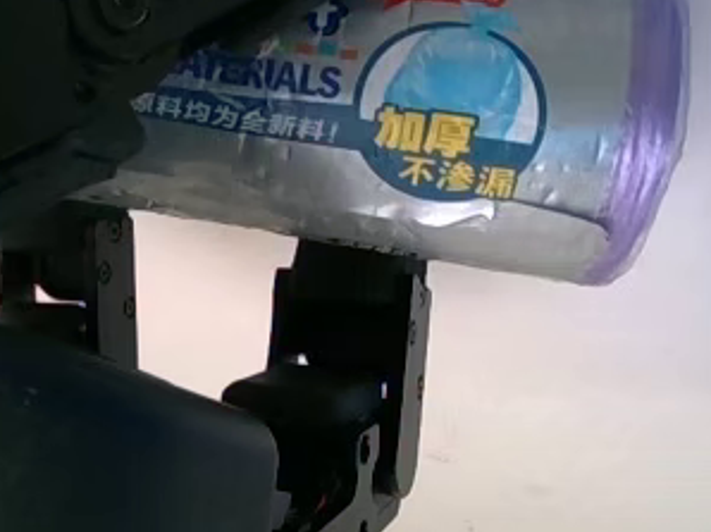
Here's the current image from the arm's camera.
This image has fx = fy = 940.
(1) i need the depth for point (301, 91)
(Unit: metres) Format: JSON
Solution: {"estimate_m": 0.136}
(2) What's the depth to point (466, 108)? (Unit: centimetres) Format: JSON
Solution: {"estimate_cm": 13.6}
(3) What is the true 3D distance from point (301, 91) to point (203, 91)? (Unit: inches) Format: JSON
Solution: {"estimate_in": 0.6}
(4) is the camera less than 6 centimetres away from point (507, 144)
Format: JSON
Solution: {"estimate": false}
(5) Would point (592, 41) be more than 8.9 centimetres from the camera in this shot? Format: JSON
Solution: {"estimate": true}
